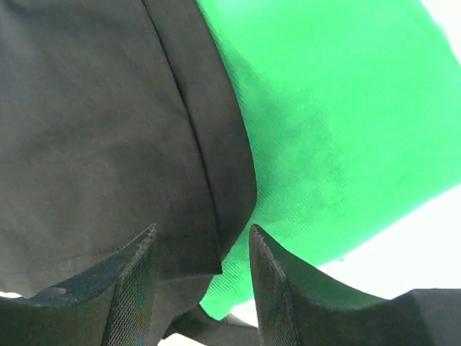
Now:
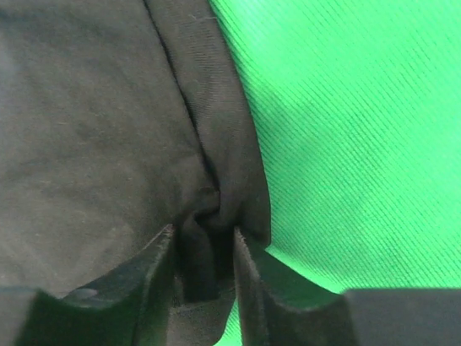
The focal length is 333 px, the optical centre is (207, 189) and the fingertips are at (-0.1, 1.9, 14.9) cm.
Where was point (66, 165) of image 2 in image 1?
[74, 137]
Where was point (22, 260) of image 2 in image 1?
[26, 231]
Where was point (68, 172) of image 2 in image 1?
[75, 143]
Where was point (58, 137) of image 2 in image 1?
[69, 111]
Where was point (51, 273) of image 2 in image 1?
[54, 242]
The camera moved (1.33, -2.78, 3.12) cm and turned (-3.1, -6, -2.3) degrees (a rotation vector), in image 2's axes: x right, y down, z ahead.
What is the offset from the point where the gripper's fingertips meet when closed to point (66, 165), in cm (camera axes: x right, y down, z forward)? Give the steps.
Same point in image 1: (74, 137)
Lens distortion: small
Corrected for the turn = (74, 137) rotated by (3.1, 6, 2.3) degrees = (114, 116)
Shift in y = 116 - 165 = -49 px
Pixels from centre = 116 - 189 = -73 px
Depth = (focal length * move down - pixels from centre * move ahead) / shift = (333 * (-2.78) - (-73) * 3.12) / (-49) = (-925.74 - (-227.76)) / (-49) = -697.98 / (-49) = 14.2 cm
Right of the camera = (x - centre x) * depth / focal length = (66 - 207) * 14.2 / 333 = -6.0 cm
Down from the camera = (y - centre y) * depth / focal length = (165 - 189) * 14.2 / 333 = -1.0 cm
From the fingertips = (right, down, depth) - fingertips = (-6.0, -1.0, 14.2) - (-0.1, 1.9, 14.9) = (-5.9, -2.9, -0.7) cm
Between the fingers? no
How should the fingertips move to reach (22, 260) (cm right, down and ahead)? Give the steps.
Same point in image 1: (26, 231)
Lens distortion: small
Corrected for the turn = (26, 231) rotated by (3.1, 6, 2.3) degrees = (69, 205)
Shift in y = 205 - 260 = -55 px
Pixels from centre = 205 - 189 = 16 px
Depth = (focal length * move down - pixels from centre * move ahead) / shift = (333 * (-2.78) - 16 * 3.12) / (-55) = (-925.74 - 49.92) / (-55) = -975.66 / (-55) = 17.7 cm
Right of the camera = (x - centre x) * depth / focal length = (22 - 207) * 17.7 / 333 = -9.8 cm
Down from the camera = (y - centre y) * depth / focal length = (260 - 189) * 17.7 / 333 = 3.8 cm
From the fingertips = (right, down, depth) - fingertips = (-9.8, 3.8, 17.7) - (-0.1, 1.9, 14.9) = (-9.7, 1.9, 2.8) cm
Between the fingers? no
